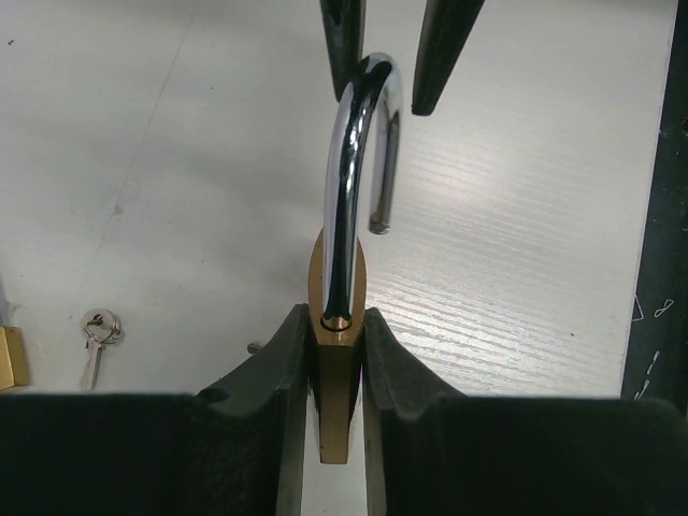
### Tell me the distance from the camera to pixel [217, 403]. In centimetres, please.
7 centimeters

### Tell me the distance from the camera to pixel [431, 201]. In centimetres, please.
19 centimeters

### Tell me the distance from the camera to pixel [235, 142]. In centimetres, please.
20 centimeters

### Tell me the distance from the camera to pixel [457, 181]. In centimetres, please.
19 centimeters

### Tell me the distance from the camera to pixel [123, 210]. In centimetres, please.
19 centimeters

### Tell me the distance from the camera to pixel [31, 52]. In centimetres, please.
21 centimeters

### What depth would a depth sensor at the camera report for pixel [305, 18]? In centimetres, please.
21 centimeters

